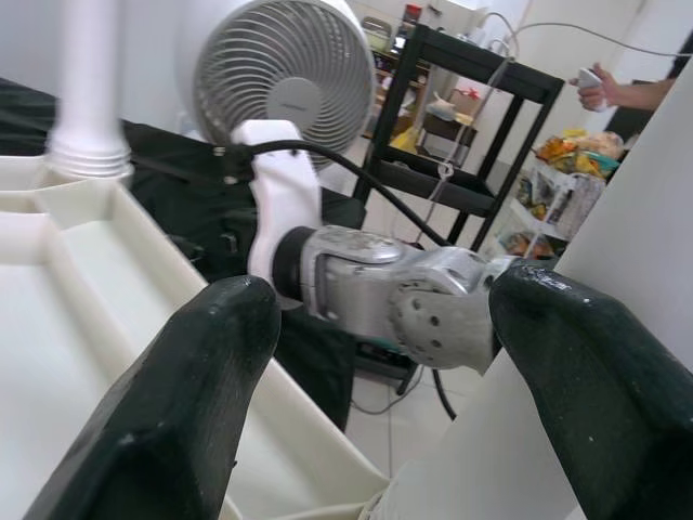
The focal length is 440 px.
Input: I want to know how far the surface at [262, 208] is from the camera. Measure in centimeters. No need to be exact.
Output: Maybe 28 centimeters.
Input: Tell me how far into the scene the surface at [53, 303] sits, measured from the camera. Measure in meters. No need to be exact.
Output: About 0.24 meters.
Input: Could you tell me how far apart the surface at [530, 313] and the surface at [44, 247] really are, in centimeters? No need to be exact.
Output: The distance is about 29 centimeters.
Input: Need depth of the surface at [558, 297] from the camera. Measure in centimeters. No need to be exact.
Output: Approximately 8 centimeters.
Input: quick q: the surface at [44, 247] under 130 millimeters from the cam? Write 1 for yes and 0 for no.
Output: 0
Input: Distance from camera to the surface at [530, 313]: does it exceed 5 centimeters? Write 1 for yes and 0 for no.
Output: 1
